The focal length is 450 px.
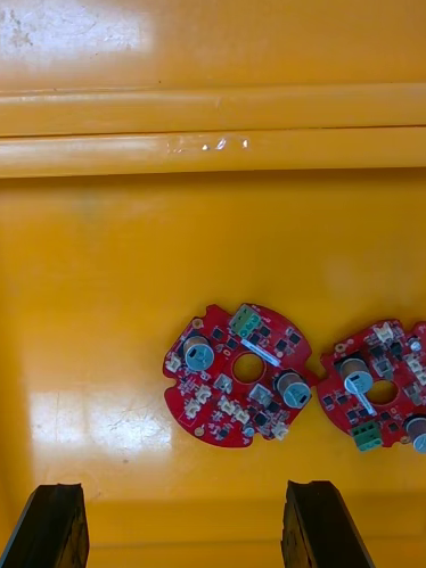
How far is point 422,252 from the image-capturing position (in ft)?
0.858

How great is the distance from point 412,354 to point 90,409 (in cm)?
19.9

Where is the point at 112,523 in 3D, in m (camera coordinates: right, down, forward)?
(-0.072, 0.172, 0.316)

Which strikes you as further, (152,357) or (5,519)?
(5,519)

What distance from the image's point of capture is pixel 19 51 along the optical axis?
21.5 cm

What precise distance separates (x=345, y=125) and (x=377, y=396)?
183 millimetres

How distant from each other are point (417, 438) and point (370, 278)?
4.11 inches

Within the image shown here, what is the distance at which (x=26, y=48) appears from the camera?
0.704ft

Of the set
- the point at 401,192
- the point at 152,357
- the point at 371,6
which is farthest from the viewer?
the point at 152,357

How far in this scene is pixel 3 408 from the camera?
0.918ft

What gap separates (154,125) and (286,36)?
0.099 metres

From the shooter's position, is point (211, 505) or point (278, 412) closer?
point (278, 412)

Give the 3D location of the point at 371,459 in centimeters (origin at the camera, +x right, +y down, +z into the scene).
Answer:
(10.8, 12.0, 30.9)

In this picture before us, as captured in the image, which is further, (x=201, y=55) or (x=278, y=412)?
(x=278, y=412)

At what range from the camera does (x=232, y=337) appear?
0.867 ft

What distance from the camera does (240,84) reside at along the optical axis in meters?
0.227

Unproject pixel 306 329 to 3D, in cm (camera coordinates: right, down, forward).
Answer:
(5.6, 2.7, 27.3)

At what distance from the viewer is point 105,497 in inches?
12.11

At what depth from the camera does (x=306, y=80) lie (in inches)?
8.99

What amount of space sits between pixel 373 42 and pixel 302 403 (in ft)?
0.644

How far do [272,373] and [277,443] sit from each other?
5.7 cm

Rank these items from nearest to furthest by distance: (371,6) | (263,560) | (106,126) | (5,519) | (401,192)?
(106,126), (371,6), (401,192), (5,519), (263,560)

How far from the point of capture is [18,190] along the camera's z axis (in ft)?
0.774
